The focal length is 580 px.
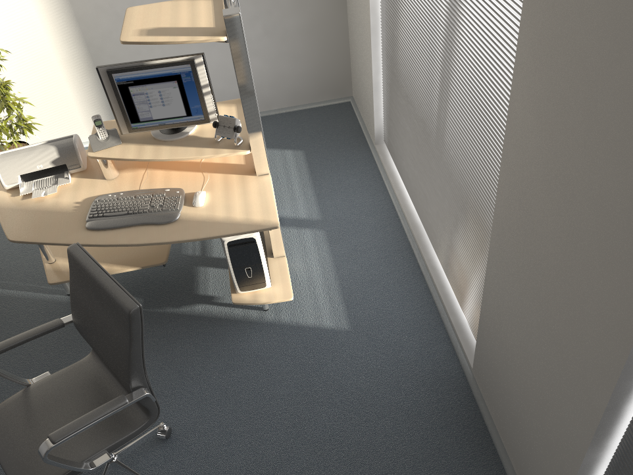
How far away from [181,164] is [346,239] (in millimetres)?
1120

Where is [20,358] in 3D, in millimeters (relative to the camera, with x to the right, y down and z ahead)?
(-1624, 665, 3207)

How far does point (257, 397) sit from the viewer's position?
113 inches

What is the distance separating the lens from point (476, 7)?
213cm

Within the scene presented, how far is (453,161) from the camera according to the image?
2.70 m

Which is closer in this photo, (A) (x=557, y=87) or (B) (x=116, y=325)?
(A) (x=557, y=87)

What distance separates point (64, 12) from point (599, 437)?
13.6 feet

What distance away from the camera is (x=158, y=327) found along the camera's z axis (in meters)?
3.27

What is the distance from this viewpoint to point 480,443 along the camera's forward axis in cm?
259

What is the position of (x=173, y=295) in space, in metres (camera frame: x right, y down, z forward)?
(-0.84, 0.34, 3.44)

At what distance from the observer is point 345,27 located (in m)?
4.49

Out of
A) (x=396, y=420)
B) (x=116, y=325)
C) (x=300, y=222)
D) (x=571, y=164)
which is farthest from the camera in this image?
(x=300, y=222)

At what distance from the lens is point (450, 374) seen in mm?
2861

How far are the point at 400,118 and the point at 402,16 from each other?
0.66 m

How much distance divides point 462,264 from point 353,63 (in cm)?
229

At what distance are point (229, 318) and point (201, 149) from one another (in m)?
0.96

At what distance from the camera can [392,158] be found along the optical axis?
4.05 m

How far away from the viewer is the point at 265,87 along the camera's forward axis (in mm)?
4717

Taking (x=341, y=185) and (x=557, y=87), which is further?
(x=341, y=185)

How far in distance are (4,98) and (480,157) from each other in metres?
3.27

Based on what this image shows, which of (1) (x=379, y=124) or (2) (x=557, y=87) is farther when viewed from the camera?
(1) (x=379, y=124)

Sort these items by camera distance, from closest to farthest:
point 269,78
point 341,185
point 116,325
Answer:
point 116,325, point 341,185, point 269,78

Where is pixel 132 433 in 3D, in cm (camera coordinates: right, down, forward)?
(-71, 75, 225)
